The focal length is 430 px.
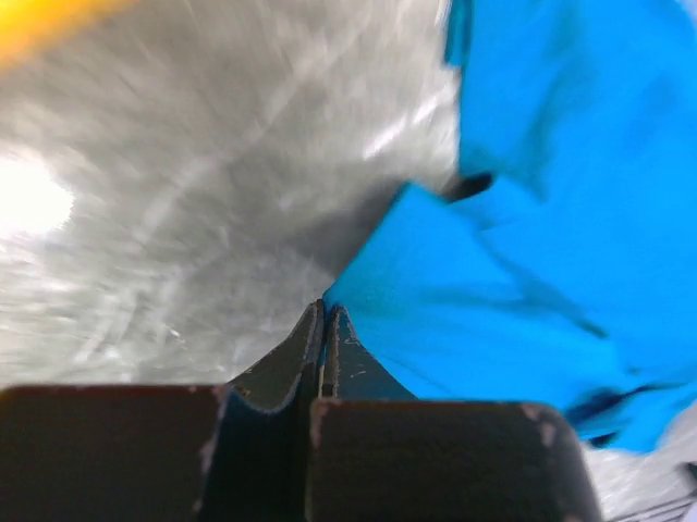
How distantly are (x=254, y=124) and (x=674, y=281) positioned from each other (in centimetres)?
33.4

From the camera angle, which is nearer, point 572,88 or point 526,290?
point 572,88

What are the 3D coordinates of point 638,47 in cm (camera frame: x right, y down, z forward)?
(15.1, -11.2, 21.7)

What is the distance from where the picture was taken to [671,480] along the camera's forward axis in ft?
2.027

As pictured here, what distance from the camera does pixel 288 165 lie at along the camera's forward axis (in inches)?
7.03

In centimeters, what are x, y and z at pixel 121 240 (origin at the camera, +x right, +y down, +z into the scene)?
(-8.7, -0.9, 16.4)

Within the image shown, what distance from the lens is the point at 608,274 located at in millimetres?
299

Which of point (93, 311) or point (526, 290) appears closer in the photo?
point (93, 311)

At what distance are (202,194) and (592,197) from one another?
227 millimetres

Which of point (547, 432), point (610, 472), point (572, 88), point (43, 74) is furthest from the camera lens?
point (610, 472)

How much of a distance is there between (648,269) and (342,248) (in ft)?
0.809

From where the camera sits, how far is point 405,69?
18.2cm

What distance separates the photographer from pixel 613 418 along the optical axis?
0.383m

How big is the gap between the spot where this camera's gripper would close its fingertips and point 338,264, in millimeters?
64

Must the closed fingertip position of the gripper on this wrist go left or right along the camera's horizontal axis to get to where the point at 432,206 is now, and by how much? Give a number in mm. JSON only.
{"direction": "right", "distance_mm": 50}

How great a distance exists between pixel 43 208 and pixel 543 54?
8.91 inches

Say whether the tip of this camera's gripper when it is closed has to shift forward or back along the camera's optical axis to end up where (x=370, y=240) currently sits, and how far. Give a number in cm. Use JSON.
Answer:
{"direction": "forward", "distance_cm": 6.2}

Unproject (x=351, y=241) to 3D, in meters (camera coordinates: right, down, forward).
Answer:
(0.002, -0.011, 0.208)

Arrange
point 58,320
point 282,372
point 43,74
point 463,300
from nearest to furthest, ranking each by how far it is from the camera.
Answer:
point 282,372, point 43,74, point 58,320, point 463,300

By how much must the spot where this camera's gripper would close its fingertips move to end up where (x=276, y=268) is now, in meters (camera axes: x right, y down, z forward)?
(-0.027, -0.016, 0.048)

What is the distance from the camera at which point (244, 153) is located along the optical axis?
0.169 meters

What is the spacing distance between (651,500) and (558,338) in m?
0.521

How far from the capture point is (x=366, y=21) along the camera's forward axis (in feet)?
0.546

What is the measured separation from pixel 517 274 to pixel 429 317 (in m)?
0.064

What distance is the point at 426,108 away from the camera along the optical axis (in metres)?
0.194

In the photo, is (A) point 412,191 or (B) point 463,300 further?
(B) point 463,300

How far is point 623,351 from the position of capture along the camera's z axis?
353 mm
